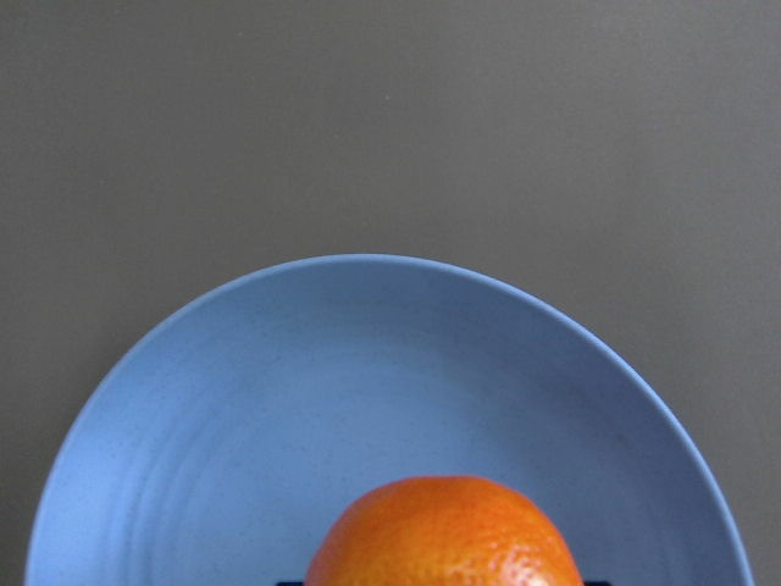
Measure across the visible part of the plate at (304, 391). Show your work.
Actual size ≈ 19.2 cm
Edge pixels: (77, 420), (676, 420)
Size in the image = 676 − 77 = 599 px
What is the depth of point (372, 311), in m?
0.193
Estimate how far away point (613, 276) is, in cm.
19.7
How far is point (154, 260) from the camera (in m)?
0.227
